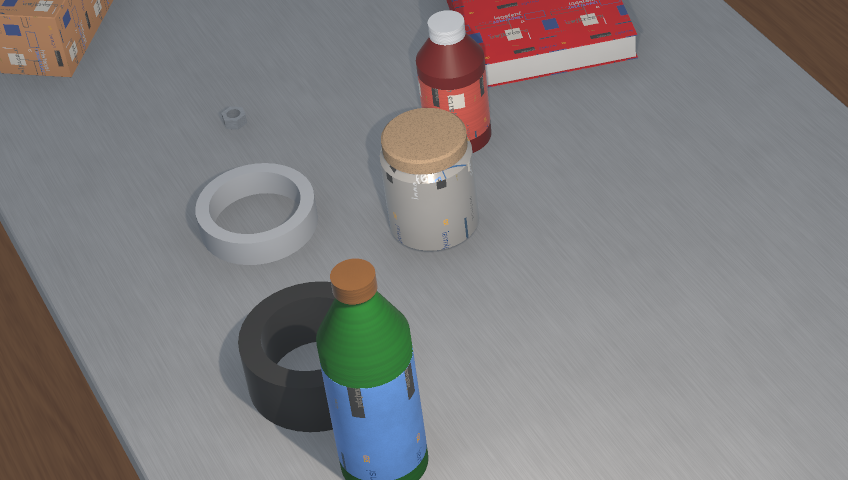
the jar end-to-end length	0.11 metres
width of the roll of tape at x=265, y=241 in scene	0.10 metres
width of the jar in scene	0.07 metres
